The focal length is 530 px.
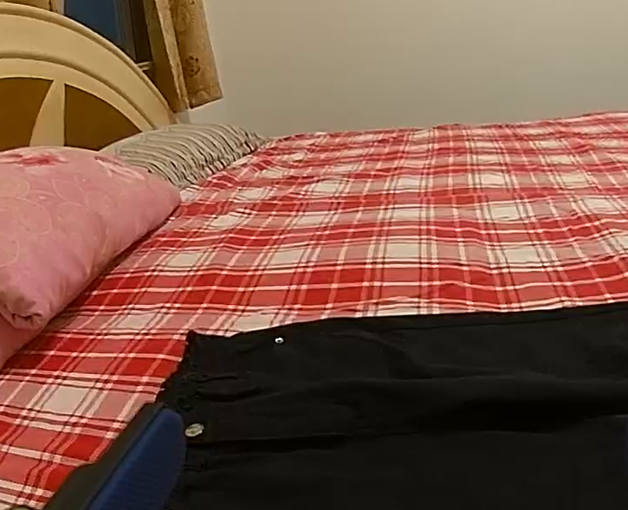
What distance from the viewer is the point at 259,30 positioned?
7.577 ft

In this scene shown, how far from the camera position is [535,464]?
12.83 inches

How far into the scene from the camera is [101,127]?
4.828ft

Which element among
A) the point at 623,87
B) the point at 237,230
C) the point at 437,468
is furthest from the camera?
the point at 623,87

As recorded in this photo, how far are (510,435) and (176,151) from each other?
3.532 ft

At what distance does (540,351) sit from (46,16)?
138.0 centimetres

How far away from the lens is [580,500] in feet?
0.951

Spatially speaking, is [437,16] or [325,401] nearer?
[325,401]

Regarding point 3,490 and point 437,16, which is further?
point 437,16

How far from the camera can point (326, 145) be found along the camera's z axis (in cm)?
143.7

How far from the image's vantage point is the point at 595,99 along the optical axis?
2144 millimetres

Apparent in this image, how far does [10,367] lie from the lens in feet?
1.870

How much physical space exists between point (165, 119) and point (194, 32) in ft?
1.141

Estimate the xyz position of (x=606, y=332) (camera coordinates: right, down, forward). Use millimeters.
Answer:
(291, 80, 469)

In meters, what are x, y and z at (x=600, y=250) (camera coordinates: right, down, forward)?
(0.380, -0.006, 0.634)

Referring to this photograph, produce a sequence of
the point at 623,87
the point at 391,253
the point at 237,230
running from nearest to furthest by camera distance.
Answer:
the point at 391,253 → the point at 237,230 → the point at 623,87

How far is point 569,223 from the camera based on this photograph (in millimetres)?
730

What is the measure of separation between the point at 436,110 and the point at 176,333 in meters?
2.001

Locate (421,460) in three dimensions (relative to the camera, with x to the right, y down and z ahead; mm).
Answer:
(74, 148, 356)

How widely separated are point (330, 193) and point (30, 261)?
0.583 meters

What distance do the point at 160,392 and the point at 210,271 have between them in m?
0.287

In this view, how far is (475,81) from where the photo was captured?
2.228 metres

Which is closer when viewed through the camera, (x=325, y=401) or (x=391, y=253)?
(x=325, y=401)
